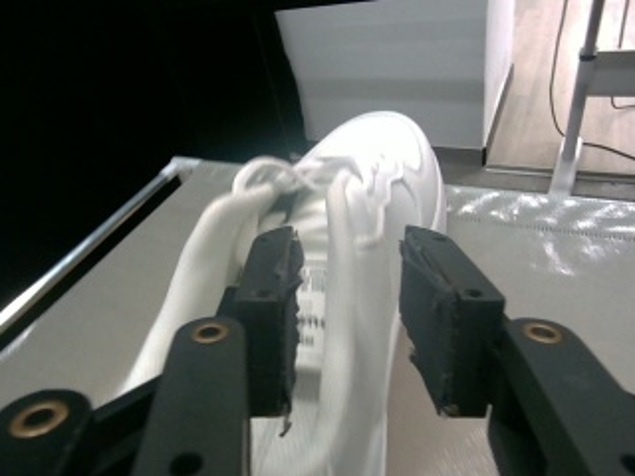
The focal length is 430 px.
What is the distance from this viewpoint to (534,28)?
8.184 feet

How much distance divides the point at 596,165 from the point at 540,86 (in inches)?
25.64

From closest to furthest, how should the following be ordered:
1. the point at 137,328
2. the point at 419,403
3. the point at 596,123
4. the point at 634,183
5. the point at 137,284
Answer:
the point at 419,403 < the point at 137,328 < the point at 137,284 < the point at 634,183 < the point at 596,123

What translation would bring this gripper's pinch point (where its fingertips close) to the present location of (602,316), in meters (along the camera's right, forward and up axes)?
(0.128, 0.093, -0.031)

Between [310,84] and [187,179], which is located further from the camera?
[310,84]

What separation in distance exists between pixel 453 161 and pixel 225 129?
888 millimetres

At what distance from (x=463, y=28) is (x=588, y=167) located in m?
0.677

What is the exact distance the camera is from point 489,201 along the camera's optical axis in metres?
0.272

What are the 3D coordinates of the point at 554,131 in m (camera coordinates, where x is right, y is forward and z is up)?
(0.952, 1.732, 0.426)

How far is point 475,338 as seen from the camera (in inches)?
2.94

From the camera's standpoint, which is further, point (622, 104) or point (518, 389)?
point (622, 104)

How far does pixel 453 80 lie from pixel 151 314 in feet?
4.840

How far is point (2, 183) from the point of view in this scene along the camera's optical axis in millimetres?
871

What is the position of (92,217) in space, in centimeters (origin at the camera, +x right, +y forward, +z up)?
(-57.1, 108.4, 5.3)

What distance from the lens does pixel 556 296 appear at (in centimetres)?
21.8

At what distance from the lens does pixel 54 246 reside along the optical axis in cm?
99.3

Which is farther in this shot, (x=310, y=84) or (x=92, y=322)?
(x=310, y=84)

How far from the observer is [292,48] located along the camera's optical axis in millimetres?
1677

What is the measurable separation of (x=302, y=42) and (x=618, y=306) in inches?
64.73

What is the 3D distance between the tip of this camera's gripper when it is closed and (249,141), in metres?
1.459

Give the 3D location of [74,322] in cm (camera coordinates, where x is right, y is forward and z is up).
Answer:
(-16.1, 28.2, -5.6)

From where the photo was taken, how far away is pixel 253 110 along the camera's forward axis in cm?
140.4

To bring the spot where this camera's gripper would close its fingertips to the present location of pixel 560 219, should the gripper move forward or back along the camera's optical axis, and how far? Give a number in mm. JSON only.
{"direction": "forward", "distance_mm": 138}

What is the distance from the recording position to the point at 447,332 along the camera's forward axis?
0.077 m

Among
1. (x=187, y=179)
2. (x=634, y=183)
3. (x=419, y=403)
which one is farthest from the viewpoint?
(x=634, y=183)

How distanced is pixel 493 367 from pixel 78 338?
10.65 inches

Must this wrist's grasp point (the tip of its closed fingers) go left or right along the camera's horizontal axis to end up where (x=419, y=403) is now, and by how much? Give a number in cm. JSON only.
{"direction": "right", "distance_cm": 3.8}
